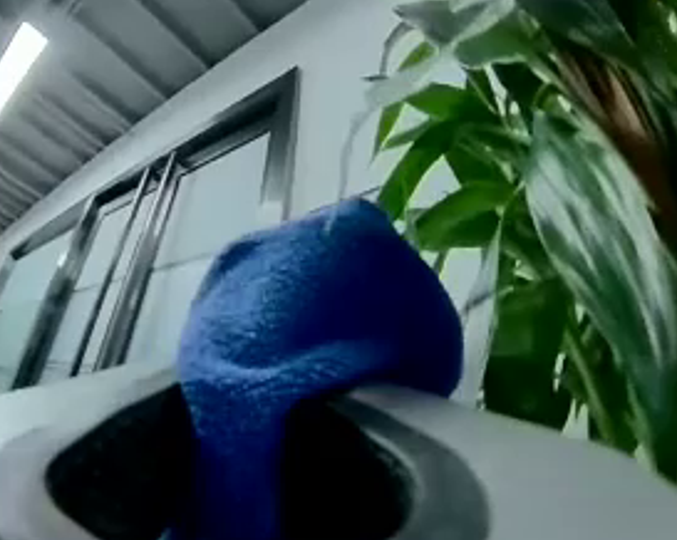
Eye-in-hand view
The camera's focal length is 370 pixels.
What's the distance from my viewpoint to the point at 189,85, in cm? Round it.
The depth is 217 cm.
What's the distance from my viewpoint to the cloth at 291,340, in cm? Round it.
The depth is 9 cm.
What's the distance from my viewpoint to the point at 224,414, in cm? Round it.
The depth is 8 cm.
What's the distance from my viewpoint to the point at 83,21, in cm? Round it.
The depth is 167 cm.
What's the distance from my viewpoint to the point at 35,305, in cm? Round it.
The depth is 210 cm.
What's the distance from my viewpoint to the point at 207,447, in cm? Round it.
The depth is 8 cm.
